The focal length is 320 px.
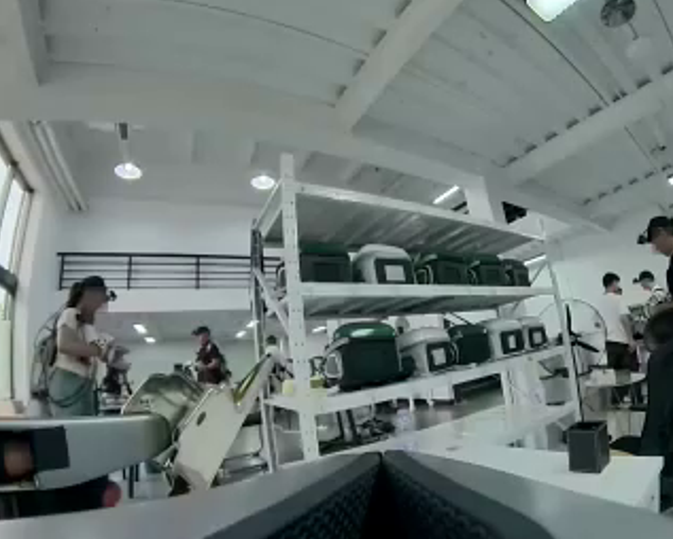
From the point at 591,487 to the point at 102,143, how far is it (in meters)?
5.99

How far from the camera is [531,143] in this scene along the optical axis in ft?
7.99

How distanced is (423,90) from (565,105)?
1171 mm

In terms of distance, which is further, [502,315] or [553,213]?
[553,213]

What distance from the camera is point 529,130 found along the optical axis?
7.497ft

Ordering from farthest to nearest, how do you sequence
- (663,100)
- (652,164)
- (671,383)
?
(652,164)
(663,100)
(671,383)

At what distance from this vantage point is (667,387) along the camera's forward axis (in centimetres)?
75.4

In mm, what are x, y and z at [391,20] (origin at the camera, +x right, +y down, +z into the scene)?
(246, -1322, 1461)

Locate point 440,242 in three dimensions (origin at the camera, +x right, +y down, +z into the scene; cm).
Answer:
(66.2, -17.7, 198.4)

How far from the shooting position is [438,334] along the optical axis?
59.47 inches

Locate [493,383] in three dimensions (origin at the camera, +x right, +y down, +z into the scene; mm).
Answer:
(2454, 1796, 4474)

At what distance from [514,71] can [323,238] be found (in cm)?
165.5

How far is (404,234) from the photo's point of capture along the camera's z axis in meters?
1.80

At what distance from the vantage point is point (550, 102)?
1.96 metres

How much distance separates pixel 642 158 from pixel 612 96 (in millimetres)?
1313

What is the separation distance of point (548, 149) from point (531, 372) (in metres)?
1.94

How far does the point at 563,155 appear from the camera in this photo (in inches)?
89.86

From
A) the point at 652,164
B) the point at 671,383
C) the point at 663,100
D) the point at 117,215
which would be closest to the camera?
the point at 671,383

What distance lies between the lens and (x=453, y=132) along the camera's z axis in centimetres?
235.6

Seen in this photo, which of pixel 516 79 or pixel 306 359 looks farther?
pixel 516 79

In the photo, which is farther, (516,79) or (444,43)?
(516,79)

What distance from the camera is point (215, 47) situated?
1.56m

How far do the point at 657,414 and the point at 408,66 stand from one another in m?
2.16
